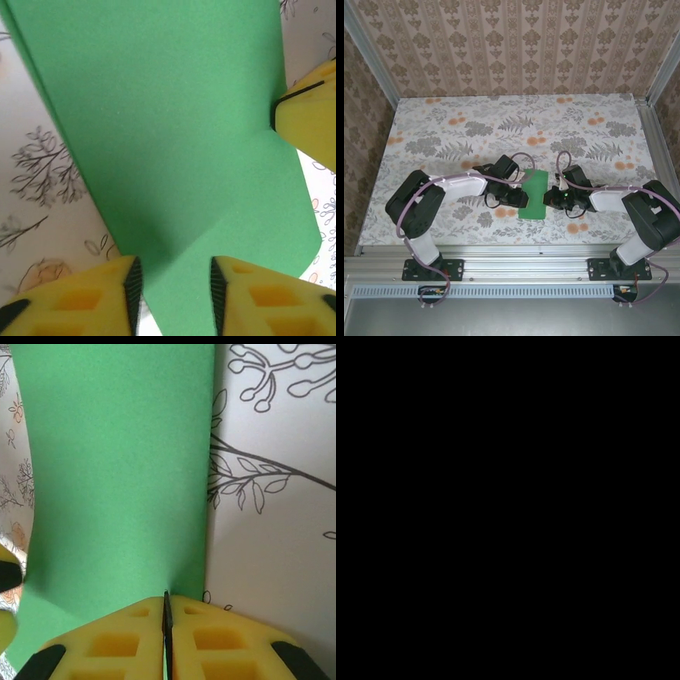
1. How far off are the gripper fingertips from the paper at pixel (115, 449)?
53 millimeters
